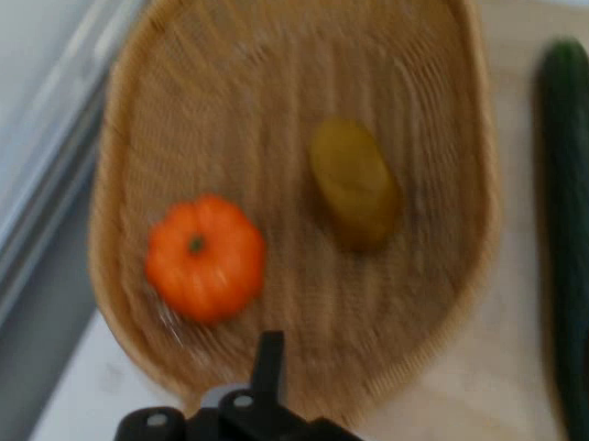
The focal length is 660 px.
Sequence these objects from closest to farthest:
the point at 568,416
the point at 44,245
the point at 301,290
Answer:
the point at 568,416, the point at 301,290, the point at 44,245

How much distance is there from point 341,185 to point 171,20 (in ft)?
0.690

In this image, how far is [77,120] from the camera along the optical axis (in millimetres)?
607

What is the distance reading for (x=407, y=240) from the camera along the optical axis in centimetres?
44.9

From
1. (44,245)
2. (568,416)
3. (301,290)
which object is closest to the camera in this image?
(568,416)

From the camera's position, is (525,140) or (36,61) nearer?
(525,140)

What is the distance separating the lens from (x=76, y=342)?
513 millimetres

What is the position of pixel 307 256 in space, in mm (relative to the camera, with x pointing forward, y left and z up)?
(462, -9, -25)

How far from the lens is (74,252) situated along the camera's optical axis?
0.573 m

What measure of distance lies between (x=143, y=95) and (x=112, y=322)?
7.63 inches

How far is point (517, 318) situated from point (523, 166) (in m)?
0.113

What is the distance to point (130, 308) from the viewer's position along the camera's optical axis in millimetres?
444

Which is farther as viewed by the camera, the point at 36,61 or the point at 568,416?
the point at 36,61

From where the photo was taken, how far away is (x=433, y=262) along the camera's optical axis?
16.83 inches

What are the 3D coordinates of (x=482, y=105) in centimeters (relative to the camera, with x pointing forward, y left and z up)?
(40.8, -11.5, 7.1)

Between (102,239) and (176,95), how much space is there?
14.7cm

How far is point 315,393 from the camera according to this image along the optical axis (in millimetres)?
393

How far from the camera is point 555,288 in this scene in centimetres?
39.5

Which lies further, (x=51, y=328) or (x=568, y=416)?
(x=51, y=328)

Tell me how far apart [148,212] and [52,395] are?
14.7 centimetres

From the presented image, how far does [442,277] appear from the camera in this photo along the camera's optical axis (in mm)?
414

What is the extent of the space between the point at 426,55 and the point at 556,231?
168 millimetres

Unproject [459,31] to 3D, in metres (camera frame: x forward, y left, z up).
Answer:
(0.449, -0.110, 0.127)
